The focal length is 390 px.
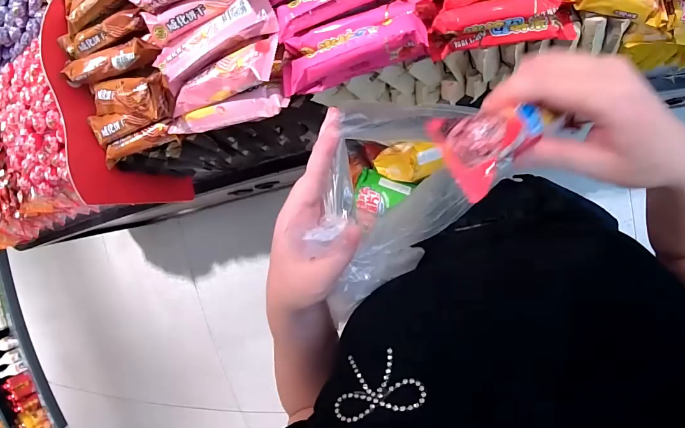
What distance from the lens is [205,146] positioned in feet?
1.449

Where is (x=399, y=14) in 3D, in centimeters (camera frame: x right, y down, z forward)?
(4.2, -16.1, 28.3)

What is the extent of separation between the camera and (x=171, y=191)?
0.542m

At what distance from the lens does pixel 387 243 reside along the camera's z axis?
0.978 ft

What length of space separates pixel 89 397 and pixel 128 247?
108.6 centimetres

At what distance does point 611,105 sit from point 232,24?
0.290 m

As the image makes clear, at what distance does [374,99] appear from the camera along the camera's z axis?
0.389 metres

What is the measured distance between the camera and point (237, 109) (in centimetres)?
35.6

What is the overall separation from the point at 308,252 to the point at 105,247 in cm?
211.8

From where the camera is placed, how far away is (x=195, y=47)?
315mm

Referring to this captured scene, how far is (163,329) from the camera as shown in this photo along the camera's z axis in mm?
1793

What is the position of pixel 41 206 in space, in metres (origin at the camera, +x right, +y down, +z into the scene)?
(-0.564, -0.010, 0.567)

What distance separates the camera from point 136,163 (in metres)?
0.442

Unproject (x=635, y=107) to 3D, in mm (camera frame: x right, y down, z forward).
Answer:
(139, -51, 144)

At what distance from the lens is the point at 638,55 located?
1.048 ft
